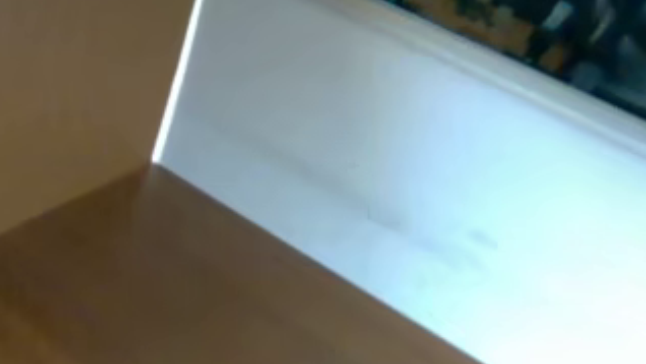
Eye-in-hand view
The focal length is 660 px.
(1) Estimate depth: the spot at (547,49).
(A) 10.9 cm
(B) 22.8 cm
(C) 100.5 cm
(D) 47.9 cm
Solution: C
(2) The spot at (185,125) or the spot at (494,84): which one is nearer the camera?
(A) the spot at (185,125)
(B) the spot at (494,84)
Solution: B
(3) Give me the range from the camera to the spot at (68,96).
(A) 37.7 cm
(B) 82.2 cm
Solution: B
(4) camera to the spot at (346,271) distance pls
(A) 56.3 cm
(B) 30.9 cm
(C) 186.9 cm
(D) 102.5 cm
Solution: D
(5) closest to cam between the spot at (86,346) and the spot at (604,55)?
(A) the spot at (86,346)
(B) the spot at (604,55)
Solution: A
(6) From the spot at (86,346), how far is the spot at (346,271)?
(A) 69.3 cm
(B) 43.3 cm
Solution: B
